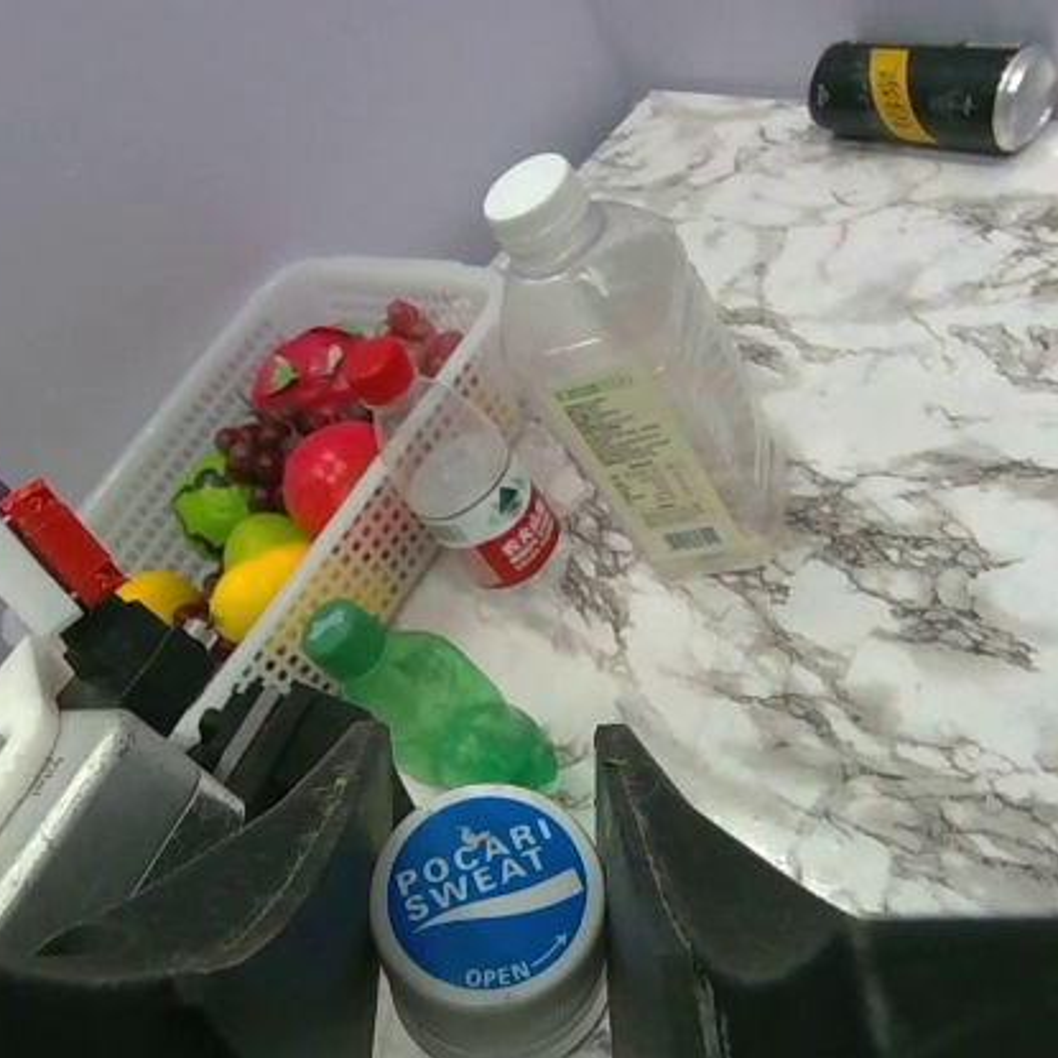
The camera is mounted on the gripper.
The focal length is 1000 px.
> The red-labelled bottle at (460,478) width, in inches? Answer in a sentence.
Side to side, the width of the red-labelled bottle at (460,478) is about 2.4 inches.
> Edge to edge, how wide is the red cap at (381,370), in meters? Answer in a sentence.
Width-wise, the red cap at (381,370) comes in at 0.032 meters.
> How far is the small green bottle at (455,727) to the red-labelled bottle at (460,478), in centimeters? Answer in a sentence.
Measured point to point, the small green bottle at (455,727) and the red-labelled bottle at (460,478) are 13.9 centimeters apart.
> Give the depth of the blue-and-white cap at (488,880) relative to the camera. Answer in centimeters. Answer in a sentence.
From the viewpoint of this photo, the blue-and-white cap at (488,880) is 12.2 centimeters away.
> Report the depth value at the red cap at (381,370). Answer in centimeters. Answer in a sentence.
The red cap at (381,370) is at a depth of 47.6 centimeters.
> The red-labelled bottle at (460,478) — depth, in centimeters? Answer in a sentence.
In camera coordinates, the red-labelled bottle at (460,478) has a depth of 51.9 centimeters.
